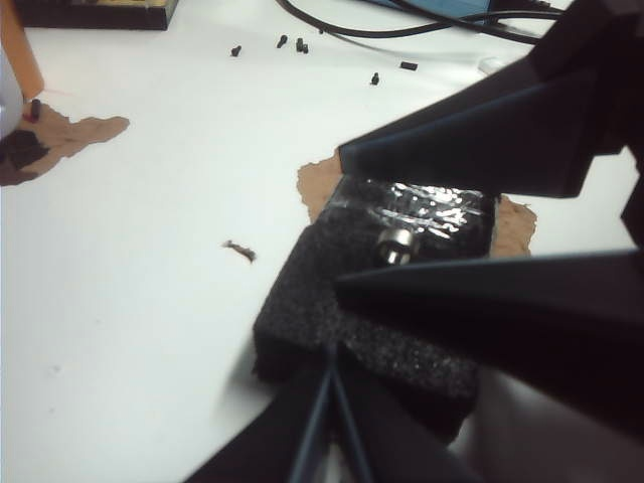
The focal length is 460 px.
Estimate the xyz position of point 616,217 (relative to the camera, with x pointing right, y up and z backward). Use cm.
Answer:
(15.8, 1.4, -25.4)

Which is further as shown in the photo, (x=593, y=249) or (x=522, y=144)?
(x=593, y=249)

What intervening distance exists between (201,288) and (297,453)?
13.5 cm

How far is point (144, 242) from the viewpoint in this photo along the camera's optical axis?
0.688 ft

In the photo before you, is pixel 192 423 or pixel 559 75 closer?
pixel 559 75

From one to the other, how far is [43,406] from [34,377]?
12 millimetres

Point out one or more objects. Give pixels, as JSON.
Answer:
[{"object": "USB flash drive", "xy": [395, 246]}, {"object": "black sponge", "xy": [387, 331]}]

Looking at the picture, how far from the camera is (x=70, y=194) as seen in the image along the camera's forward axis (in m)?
0.226

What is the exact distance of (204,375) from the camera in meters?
0.170

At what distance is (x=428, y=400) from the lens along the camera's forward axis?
134 mm

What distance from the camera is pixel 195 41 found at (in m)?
0.345

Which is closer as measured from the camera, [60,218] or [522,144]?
[522,144]

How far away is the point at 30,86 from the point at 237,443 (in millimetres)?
300

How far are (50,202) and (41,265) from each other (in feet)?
0.131

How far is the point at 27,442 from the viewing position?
14.9 cm

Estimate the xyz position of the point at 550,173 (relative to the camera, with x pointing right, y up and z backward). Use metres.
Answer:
(0.064, 0.020, -0.133)

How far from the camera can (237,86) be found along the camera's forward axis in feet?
1.001

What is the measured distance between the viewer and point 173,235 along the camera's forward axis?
21.3 centimetres
